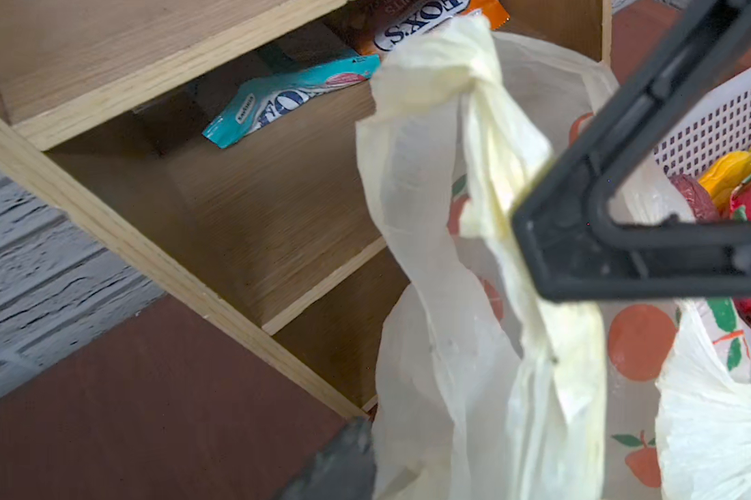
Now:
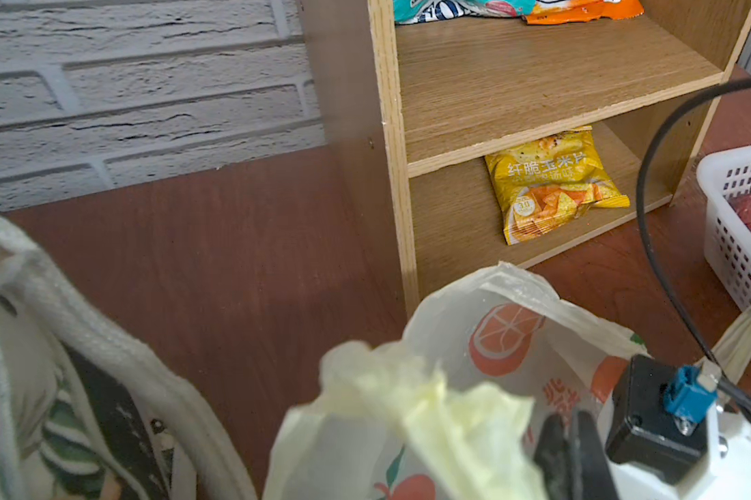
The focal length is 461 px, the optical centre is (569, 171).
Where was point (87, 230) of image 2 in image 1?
[23, 428]
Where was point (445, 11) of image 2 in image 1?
[288, 104]
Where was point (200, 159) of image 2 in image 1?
[117, 310]
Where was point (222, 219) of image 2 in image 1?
[154, 369]
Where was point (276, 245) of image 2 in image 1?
[212, 379]
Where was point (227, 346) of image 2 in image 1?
out of view
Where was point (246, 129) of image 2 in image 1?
hidden
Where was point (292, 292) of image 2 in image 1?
[238, 425]
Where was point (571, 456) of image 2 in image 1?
on the gripper
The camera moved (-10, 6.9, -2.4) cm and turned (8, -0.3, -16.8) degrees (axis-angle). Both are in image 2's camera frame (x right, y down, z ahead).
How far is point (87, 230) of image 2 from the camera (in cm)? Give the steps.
Same point in image 1: (23, 428)
Lens distortion: small, but non-square pixels can throw off triangulation
Depth by eye ≈ 40.8 cm
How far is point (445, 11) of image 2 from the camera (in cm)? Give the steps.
Same point in image 1: (288, 104)
Lens distortion: small, but non-square pixels can throw off triangulation
Depth by eye ≈ 40.8 cm
